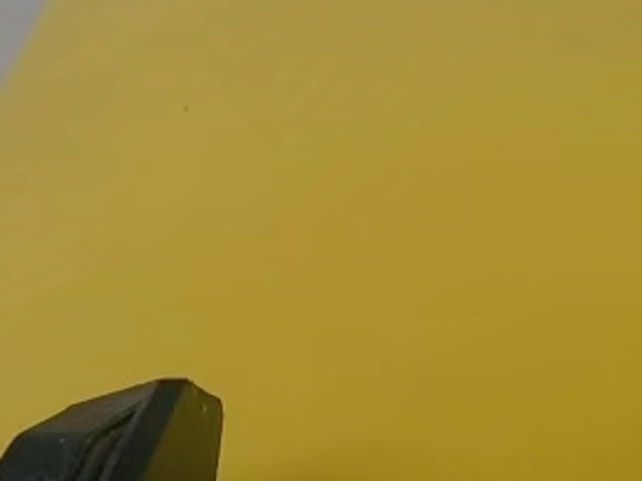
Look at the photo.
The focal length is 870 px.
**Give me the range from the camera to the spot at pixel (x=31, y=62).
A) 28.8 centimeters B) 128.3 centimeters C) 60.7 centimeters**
A)

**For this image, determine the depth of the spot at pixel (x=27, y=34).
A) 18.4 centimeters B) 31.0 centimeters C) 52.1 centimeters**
B)

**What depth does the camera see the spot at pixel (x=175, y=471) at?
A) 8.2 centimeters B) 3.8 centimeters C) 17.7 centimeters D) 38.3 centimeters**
A)

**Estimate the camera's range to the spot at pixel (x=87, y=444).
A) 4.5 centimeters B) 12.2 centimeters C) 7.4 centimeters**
C)

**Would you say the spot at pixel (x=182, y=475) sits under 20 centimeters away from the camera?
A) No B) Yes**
B)

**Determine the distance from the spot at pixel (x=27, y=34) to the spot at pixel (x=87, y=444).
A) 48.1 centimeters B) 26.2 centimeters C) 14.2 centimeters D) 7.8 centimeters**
B)

